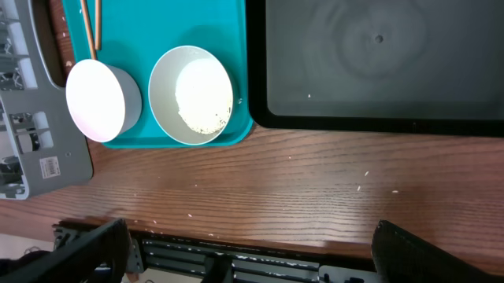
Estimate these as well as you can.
For alignment with the black tray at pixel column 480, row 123, is a left correction of the hand required? True or false? false
How far should I advance the hand so its fingertips are level with the black tray, in cm? 16.2 cm in the pointing direction.
